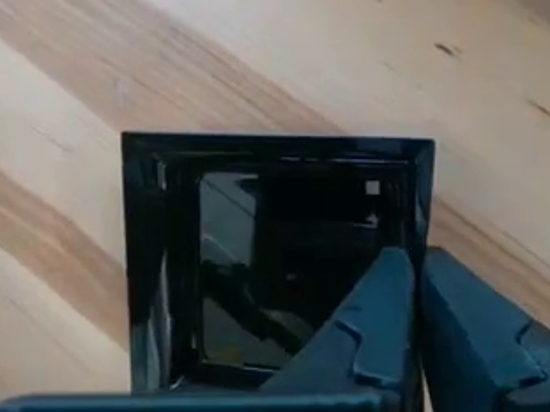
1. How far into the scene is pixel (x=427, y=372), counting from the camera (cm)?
9.1
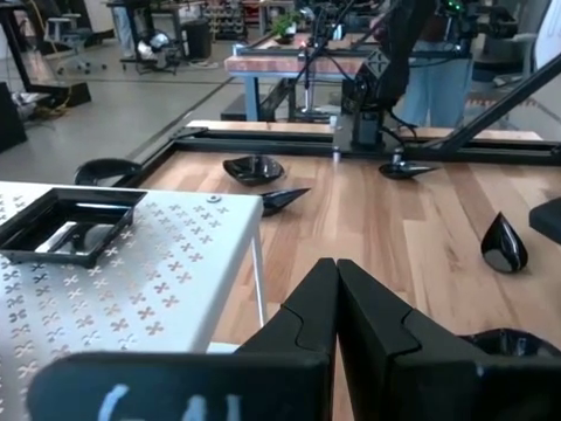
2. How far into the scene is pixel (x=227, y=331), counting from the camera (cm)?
36.8
